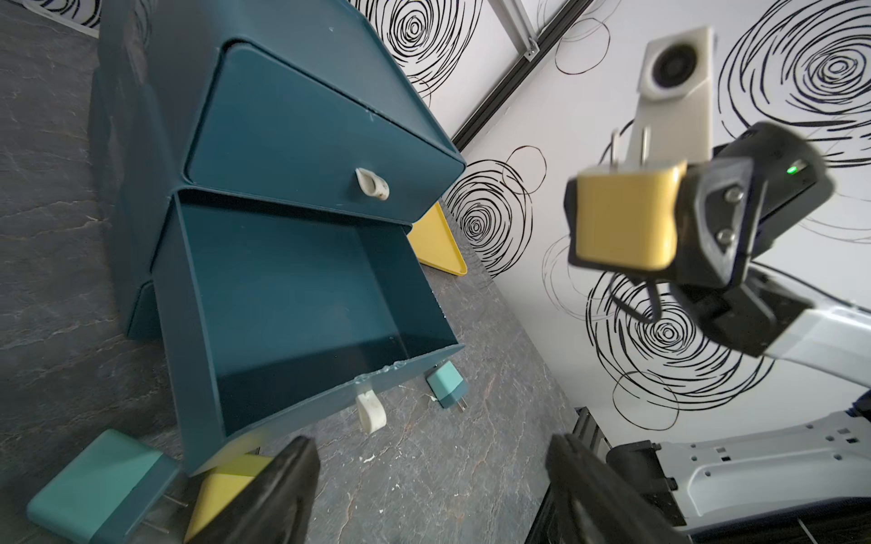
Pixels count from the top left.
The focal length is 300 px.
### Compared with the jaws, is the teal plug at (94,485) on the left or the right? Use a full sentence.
Relative to the end effector, the teal plug at (94,485) falls on the left.

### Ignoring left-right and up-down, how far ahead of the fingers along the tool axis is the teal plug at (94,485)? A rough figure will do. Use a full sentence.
To be level with the teal plug at (94,485), the gripper must still advance 3 centimetres.

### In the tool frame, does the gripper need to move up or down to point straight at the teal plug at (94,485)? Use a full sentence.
To aim directly at the teal plug at (94,485), the end effector must shift, in its own frame, down.

